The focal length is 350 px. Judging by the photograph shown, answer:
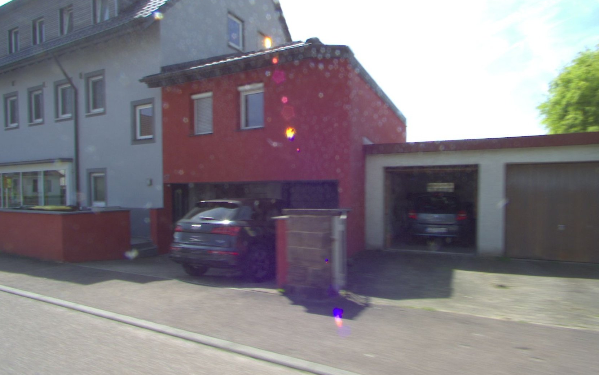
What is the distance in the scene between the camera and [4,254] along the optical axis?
977cm

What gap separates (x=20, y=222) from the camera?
984 centimetres

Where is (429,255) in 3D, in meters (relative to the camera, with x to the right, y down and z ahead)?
(3.20, 1.61, 8.55)

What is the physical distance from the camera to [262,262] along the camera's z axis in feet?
23.2

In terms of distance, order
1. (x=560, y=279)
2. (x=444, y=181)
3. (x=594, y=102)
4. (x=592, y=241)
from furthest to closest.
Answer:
(x=444, y=181) → (x=594, y=102) → (x=592, y=241) → (x=560, y=279)

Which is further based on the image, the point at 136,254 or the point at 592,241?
the point at 136,254

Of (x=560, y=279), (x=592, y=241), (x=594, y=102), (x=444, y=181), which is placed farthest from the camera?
(x=444, y=181)

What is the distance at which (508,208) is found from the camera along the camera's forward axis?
26.5ft

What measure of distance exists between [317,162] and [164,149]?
5314mm

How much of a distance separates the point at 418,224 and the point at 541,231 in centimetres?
286

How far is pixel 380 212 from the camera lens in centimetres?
919

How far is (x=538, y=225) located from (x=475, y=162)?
1.92 metres

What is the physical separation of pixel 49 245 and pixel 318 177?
6889mm

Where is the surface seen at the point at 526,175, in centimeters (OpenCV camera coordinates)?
(519, -27, 796)

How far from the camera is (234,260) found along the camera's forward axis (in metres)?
6.40

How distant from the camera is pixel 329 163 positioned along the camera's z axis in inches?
331

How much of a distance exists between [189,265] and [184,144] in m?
4.47

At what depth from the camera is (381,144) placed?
11.0m

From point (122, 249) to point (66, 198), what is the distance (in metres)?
8.80

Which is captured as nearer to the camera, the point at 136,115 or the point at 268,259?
the point at 268,259

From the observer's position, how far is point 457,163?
27.6 ft

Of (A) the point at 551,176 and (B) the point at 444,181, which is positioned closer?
(A) the point at 551,176

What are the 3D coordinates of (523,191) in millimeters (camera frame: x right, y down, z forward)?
(5143, 88, 7981)
